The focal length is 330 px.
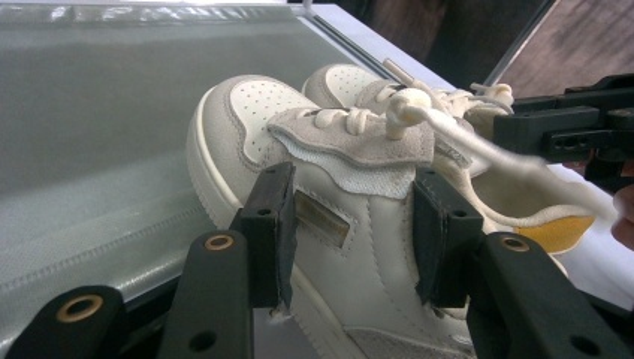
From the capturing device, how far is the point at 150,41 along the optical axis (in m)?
0.283

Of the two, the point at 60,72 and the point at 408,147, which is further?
the point at 60,72

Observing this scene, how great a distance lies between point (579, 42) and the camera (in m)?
0.990

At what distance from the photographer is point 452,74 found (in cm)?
129.2

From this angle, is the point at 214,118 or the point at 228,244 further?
the point at 214,118

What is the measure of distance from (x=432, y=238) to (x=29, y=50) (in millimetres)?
298

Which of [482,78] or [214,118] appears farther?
[482,78]

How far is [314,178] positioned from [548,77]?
1.272 m

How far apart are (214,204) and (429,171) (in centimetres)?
8.9

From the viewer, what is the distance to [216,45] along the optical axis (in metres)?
0.311

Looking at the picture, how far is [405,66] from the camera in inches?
16.51

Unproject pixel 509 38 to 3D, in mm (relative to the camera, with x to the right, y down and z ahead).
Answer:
(667, -493, 1120)

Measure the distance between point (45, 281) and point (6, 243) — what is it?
2.8 cm

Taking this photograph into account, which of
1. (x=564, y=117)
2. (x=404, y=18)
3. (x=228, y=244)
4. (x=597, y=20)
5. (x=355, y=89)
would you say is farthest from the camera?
(x=404, y=18)

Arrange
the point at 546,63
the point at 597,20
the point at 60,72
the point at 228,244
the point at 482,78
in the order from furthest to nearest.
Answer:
the point at 482,78, the point at 546,63, the point at 597,20, the point at 60,72, the point at 228,244

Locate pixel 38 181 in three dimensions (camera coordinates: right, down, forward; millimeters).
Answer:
(-144, 1, 166)

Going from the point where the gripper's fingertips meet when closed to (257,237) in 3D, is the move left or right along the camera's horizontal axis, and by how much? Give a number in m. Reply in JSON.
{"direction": "left", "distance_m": 0.023}

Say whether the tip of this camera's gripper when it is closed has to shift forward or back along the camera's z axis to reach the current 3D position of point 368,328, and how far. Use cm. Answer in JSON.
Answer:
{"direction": "back", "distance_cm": 1.9}

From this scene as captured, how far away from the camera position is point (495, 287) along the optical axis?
0.061 meters

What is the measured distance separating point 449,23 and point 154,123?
1334mm

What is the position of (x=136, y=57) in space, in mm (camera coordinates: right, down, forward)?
(-147, -100, 262)

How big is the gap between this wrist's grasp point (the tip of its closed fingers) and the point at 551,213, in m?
0.074

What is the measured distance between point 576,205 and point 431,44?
1389 mm

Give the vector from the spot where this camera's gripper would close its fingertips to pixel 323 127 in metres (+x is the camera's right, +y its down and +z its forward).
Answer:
(-0.007, -0.026, 0.001)

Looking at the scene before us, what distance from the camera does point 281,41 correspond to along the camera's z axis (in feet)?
1.176

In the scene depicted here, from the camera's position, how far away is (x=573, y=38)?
3.273ft

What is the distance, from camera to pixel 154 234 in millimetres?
165
